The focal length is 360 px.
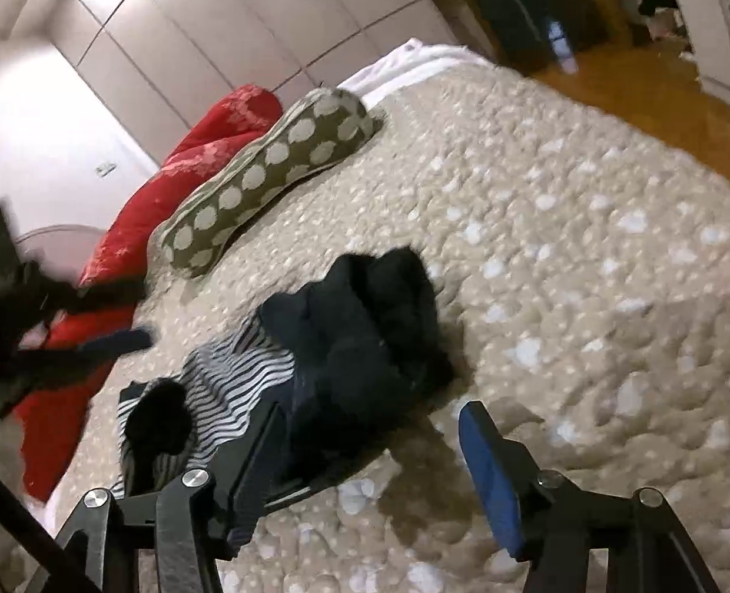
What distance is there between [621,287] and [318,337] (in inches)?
5.35

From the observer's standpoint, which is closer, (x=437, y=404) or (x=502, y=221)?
(x=437, y=404)

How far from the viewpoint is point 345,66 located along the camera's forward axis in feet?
5.997

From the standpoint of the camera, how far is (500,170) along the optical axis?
0.228 m

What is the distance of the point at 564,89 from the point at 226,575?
2176mm

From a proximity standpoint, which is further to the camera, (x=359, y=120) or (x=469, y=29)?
(x=469, y=29)

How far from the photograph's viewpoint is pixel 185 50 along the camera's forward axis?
5.562ft

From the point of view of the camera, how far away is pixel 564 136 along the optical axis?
0.214 m

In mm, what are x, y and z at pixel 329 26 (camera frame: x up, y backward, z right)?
(1559, -1651, -211)

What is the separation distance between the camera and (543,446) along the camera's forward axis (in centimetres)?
10.9

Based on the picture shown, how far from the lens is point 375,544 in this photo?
0.117 m

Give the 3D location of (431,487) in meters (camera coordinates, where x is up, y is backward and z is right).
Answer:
(-0.073, -0.123, 0.025)

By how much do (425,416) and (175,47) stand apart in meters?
2.570

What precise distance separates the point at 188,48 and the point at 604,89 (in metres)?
2.387

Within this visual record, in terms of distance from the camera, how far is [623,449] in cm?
8.8

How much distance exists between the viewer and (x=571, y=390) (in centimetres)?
11.5

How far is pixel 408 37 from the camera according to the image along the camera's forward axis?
1681 mm

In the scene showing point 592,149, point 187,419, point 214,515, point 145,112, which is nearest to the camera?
point 214,515

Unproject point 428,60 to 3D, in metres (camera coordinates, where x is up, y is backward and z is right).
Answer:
(0.666, -0.853, 0.174)

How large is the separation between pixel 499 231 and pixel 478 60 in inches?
31.58

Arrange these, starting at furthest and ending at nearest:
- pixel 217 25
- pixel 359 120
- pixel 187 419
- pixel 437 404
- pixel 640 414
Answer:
pixel 217 25, pixel 359 120, pixel 187 419, pixel 437 404, pixel 640 414

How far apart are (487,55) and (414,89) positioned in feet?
7.262

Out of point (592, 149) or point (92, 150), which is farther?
point (92, 150)
